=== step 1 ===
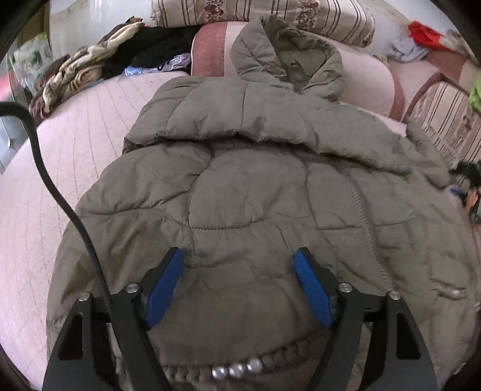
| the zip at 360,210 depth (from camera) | 137 mm |
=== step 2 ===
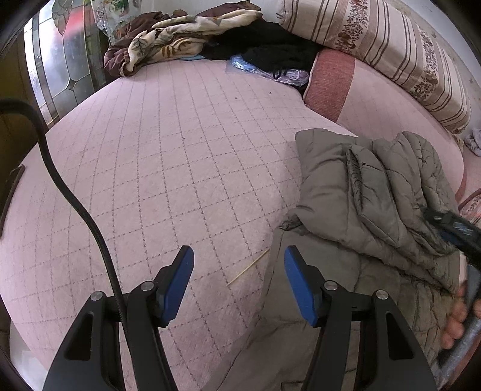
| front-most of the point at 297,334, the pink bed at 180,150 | the point at 297,334 |
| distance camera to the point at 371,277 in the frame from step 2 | 160 mm |
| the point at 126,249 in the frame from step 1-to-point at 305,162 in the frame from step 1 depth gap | 77 mm |
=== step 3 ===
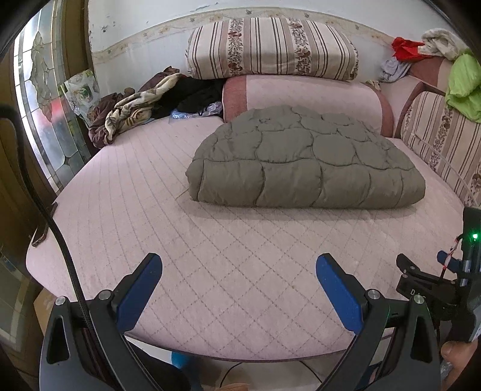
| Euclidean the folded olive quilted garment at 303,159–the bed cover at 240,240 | 161 mm |
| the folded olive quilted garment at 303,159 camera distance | 278 mm |
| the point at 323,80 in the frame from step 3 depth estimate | 603 mm |
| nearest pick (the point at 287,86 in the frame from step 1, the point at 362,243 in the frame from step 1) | the point at 362,243 in the frame from step 1 |
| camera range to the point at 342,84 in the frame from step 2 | 368 mm |
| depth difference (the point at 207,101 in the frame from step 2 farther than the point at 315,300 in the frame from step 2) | 263 mm |
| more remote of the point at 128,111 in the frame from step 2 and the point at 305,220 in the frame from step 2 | the point at 128,111 in the frame from step 2 |
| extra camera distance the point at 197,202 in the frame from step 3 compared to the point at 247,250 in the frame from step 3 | 88 mm |
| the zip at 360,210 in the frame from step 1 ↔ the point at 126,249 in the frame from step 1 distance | 184 mm |
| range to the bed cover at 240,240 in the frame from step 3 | 268 mm |
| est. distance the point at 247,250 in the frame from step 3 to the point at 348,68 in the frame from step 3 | 807 mm |
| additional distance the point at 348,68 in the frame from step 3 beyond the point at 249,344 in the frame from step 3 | 365 mm |
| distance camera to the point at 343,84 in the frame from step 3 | 588 mm |
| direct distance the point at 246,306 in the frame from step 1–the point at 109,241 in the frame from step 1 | 95 mm |
